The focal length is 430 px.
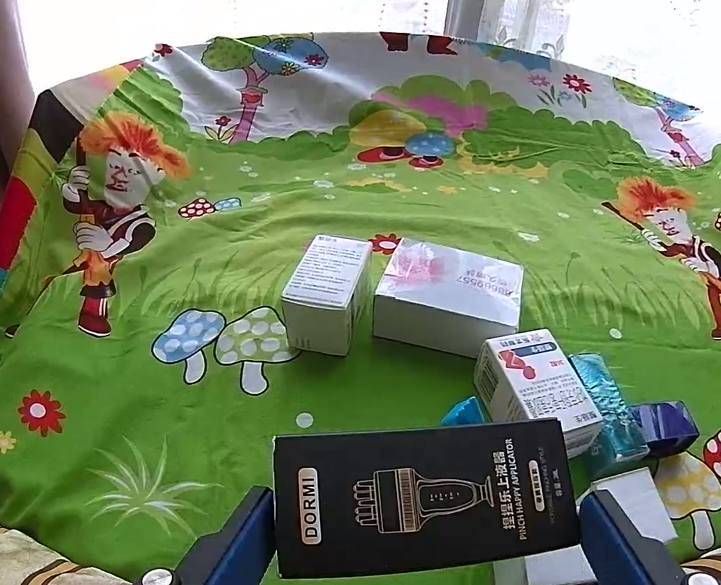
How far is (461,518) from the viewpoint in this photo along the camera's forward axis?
0.094m

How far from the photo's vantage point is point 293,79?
503 mm

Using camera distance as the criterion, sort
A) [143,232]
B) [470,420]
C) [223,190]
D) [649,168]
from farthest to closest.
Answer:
[649,168] → [223,190] → [143,232] → [470,420]

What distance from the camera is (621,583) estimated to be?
62 millimetres

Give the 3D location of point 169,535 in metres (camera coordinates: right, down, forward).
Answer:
(-0.100, 0.113, 0.175)

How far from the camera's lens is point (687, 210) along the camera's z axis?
420 mm

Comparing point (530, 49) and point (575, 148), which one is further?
point (530, 49)

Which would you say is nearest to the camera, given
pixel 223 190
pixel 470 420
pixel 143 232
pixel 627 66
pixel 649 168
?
pixel 470 420

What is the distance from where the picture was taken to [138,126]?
0.392 meters

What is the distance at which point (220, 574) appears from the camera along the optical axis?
7.0cm

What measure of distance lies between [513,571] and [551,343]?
12.7 cm

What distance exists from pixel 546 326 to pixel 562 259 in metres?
0.092

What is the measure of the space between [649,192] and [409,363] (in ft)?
1.350

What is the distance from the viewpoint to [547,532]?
3.50 inches

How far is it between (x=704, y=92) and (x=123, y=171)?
2.710 ft

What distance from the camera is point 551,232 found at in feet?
1.240

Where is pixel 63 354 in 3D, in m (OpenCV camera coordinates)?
(-0.202, 0.029, 0.241)

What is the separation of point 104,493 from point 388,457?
0.179 meters

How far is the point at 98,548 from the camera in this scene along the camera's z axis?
16.1 cm

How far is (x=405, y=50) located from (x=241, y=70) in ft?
0.708

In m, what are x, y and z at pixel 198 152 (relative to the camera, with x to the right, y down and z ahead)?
(-0.182, -0.160, 0.443)

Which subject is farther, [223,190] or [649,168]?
[649,168]

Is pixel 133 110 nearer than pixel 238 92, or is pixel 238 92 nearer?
pixel 133 110
